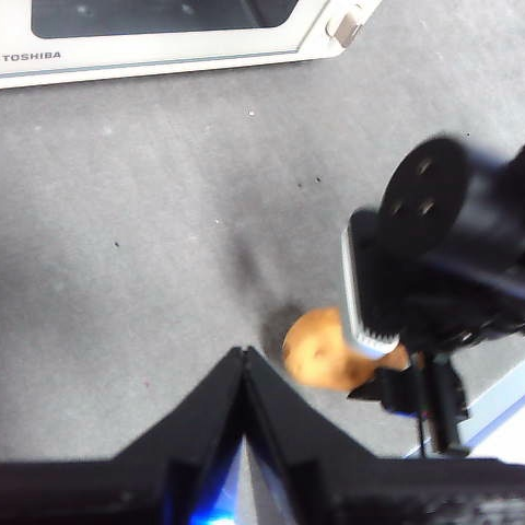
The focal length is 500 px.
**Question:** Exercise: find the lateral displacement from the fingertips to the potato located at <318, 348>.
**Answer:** right by 55 millimeters

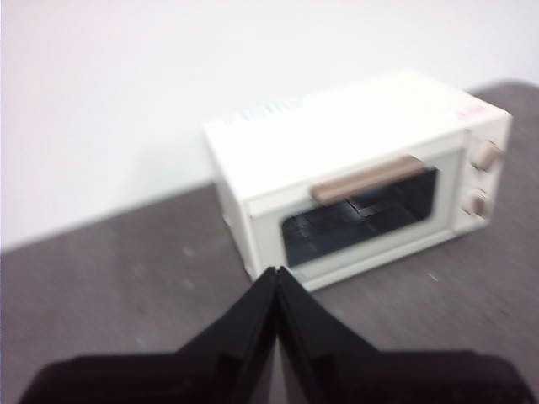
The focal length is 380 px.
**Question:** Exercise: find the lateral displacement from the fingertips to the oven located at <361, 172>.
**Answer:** right by 98 millimeters

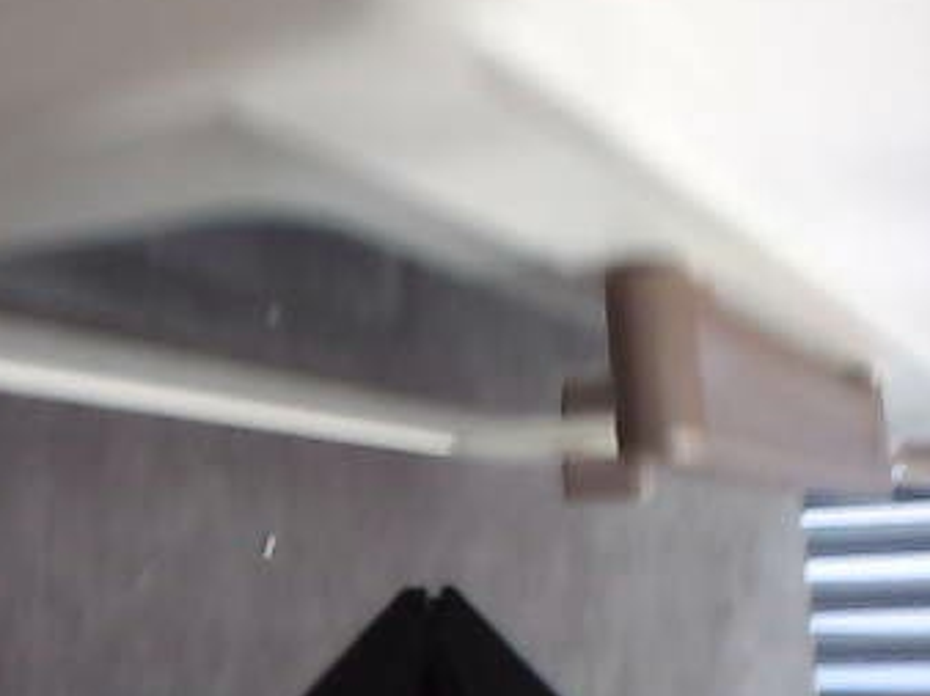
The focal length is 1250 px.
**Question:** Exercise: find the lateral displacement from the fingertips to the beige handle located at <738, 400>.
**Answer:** right by 46 millimeters

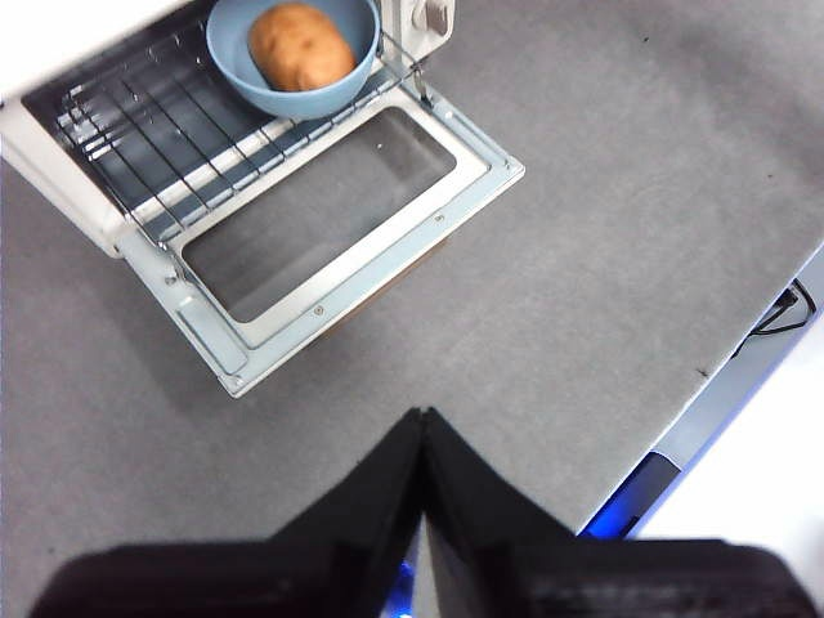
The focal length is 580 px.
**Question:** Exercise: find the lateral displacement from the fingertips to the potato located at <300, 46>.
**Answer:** left by 88 millimeters

